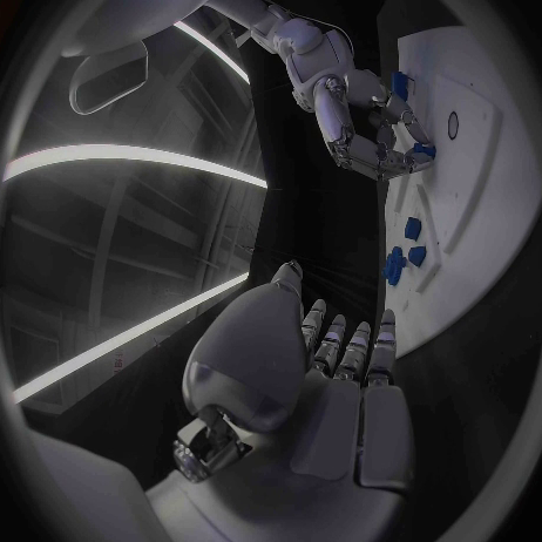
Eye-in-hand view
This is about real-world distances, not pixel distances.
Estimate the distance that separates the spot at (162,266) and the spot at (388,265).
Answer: 2.50 m
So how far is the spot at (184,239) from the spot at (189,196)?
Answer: 0.52 m
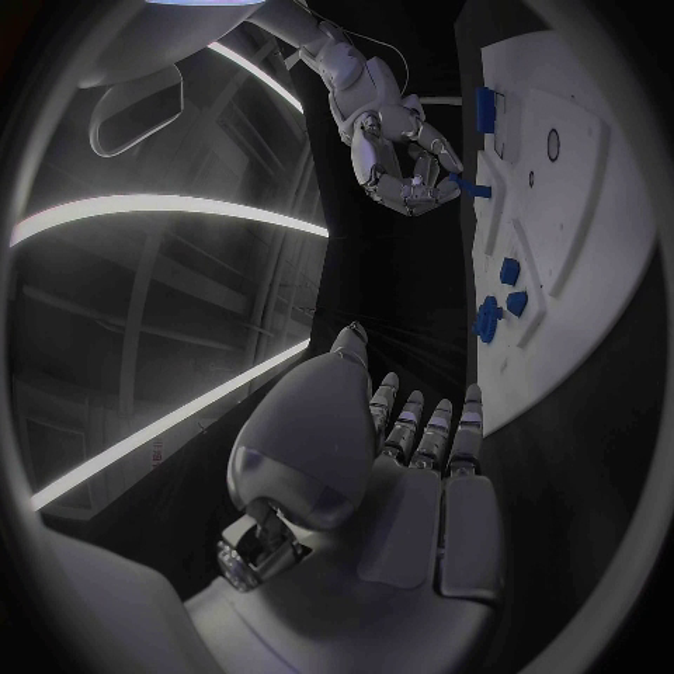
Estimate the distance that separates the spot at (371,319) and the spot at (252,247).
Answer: 1.77 m
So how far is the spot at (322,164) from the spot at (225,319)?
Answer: 1.79 m
